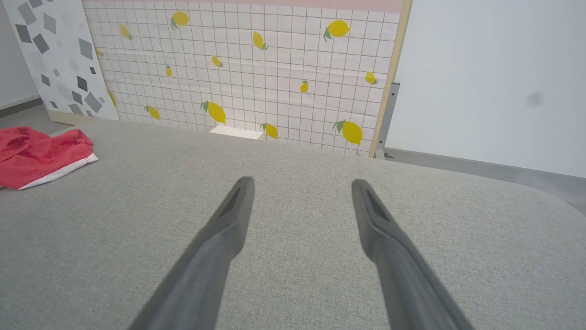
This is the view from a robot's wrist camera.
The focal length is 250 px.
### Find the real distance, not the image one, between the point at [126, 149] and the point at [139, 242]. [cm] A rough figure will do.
24 cm

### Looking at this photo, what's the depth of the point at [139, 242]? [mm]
283 mm

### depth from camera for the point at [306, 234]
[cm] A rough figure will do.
30 cm

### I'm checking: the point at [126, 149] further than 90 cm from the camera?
no

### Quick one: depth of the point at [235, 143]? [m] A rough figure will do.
0.50 m

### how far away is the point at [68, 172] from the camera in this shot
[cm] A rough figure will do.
38 cm

